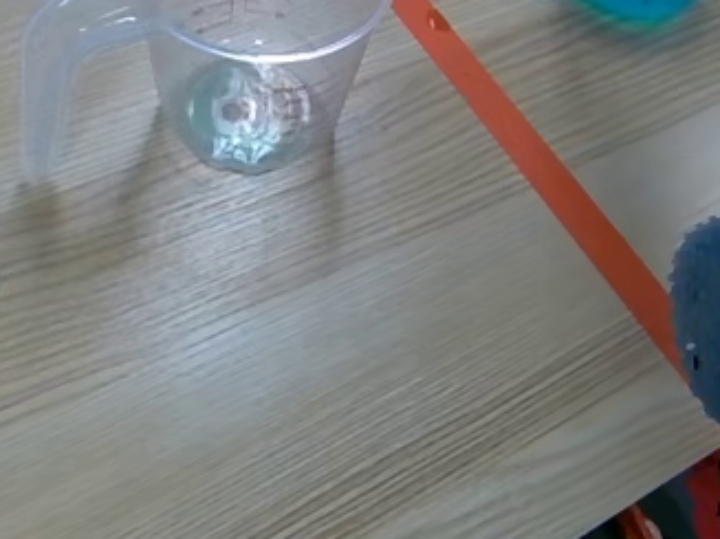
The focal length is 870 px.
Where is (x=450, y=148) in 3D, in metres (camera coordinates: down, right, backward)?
(-0.052, 0.038, -0.376)

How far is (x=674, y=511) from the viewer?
0.333 meters

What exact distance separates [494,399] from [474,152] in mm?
110

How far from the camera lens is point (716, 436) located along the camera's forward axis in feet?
1.110

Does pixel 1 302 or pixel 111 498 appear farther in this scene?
pixel 1 302

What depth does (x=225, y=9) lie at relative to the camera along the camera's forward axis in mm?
360

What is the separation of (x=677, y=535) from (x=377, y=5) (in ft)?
0.721

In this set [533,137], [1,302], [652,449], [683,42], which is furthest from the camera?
[683,42]

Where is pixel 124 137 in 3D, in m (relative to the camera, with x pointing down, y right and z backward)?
(-0.055, -0.097, -0.348)

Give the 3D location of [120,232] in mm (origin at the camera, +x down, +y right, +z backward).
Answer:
(-15, -93, -328)

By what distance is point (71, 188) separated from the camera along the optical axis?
0.332 meters

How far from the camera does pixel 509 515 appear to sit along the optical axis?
30.9 cm

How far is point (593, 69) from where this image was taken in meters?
0.413

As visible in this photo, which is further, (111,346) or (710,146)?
(710,146)

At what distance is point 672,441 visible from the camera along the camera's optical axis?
335 millimetres

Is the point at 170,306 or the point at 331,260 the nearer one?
the point at 170,306

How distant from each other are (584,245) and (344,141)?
0.107 meters

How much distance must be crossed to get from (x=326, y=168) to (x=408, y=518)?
142 millimetres

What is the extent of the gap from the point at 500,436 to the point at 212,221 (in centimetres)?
13.5

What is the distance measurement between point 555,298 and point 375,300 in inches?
2.87

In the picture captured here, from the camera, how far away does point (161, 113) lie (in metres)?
0.356

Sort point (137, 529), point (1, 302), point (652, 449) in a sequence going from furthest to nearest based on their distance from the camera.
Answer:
point (652, 449), point (1, 302), point (137, 529)

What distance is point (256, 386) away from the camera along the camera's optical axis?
1.023 feet
